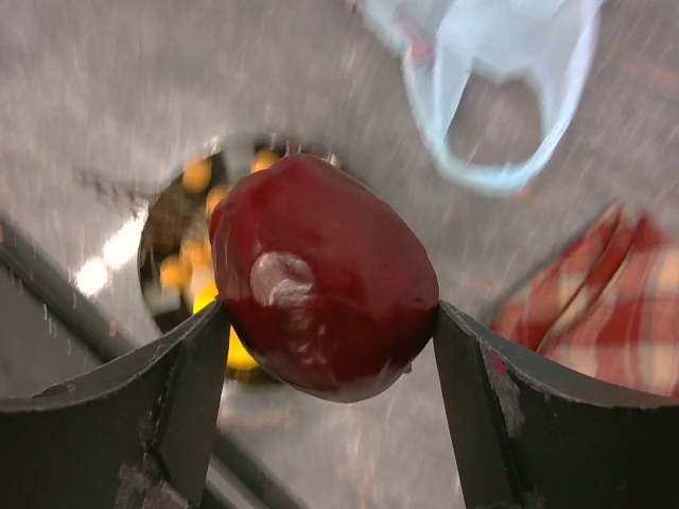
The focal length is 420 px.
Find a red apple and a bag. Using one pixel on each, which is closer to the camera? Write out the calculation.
Red apple: pixel (329, 285), depth ≈ 11.5 cm
Bag: pixel (538, 41), depth ≈ 34.6 cm
Comparison: 11.5 < 34.6
Closer: red apple
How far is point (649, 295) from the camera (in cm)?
37.9
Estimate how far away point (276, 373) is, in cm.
13.1
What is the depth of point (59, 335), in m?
0.386
